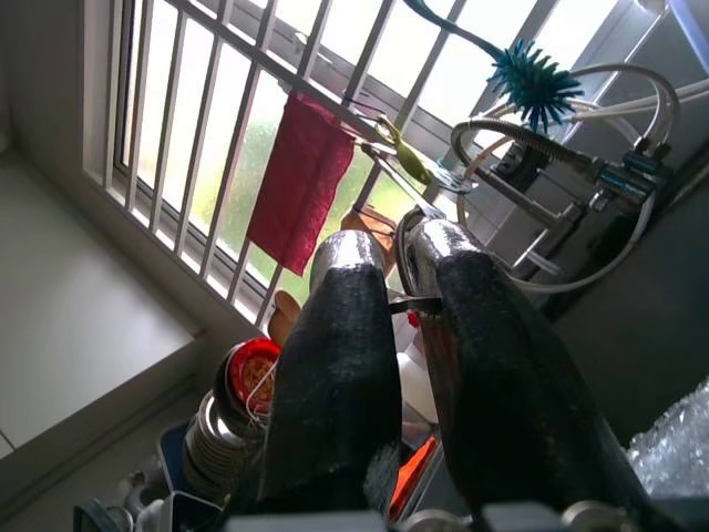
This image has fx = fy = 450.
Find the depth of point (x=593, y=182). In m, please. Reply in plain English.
Point (x=593, y=182) has a depth from the camera of 0.370 m.
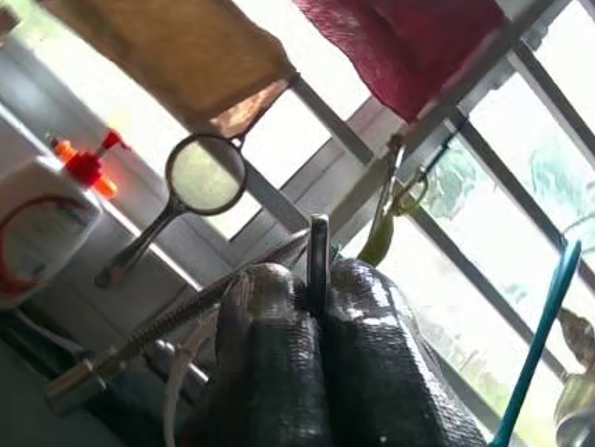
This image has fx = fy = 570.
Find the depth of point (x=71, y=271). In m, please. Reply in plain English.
Point (x=71, y=271) has a depth from the camera of 0.515 m.
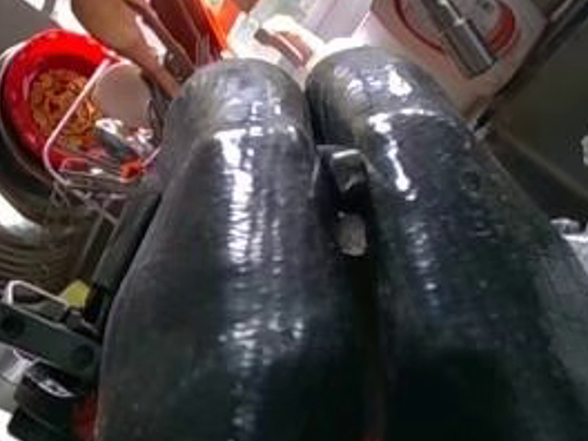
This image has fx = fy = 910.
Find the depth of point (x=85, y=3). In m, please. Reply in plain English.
Point (x=85, y=3) has a depth from the camera of 0.855 m.
